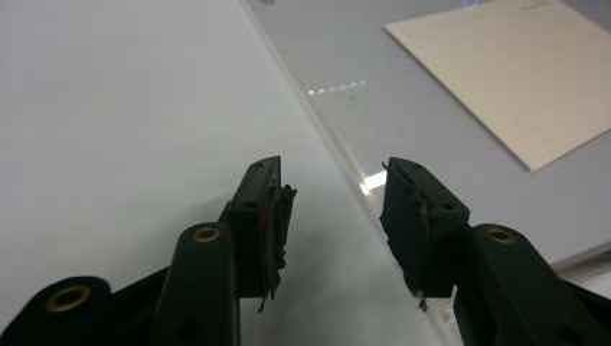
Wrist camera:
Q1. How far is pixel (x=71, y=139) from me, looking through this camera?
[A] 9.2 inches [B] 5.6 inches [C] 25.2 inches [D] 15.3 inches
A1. B

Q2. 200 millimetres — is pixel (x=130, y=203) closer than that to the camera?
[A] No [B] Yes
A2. B

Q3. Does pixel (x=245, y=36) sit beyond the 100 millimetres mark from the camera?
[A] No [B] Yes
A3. B

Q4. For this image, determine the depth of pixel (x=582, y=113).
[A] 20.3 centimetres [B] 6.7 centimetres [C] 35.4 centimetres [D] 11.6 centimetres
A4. A

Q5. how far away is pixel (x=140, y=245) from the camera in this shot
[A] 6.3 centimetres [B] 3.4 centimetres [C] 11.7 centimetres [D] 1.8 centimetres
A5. C

